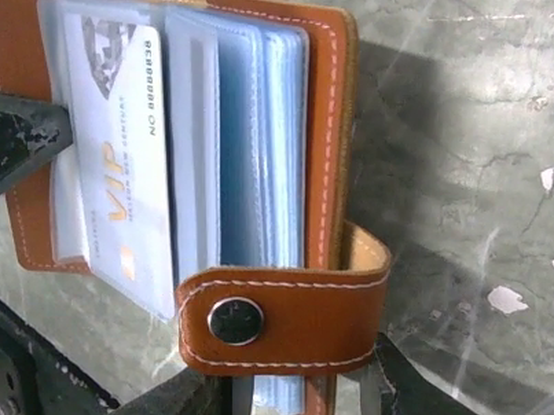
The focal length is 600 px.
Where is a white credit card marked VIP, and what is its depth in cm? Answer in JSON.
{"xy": [114, 48], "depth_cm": 16.2}
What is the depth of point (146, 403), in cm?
9.9
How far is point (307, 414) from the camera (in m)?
0.141
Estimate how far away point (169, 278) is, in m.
0.177
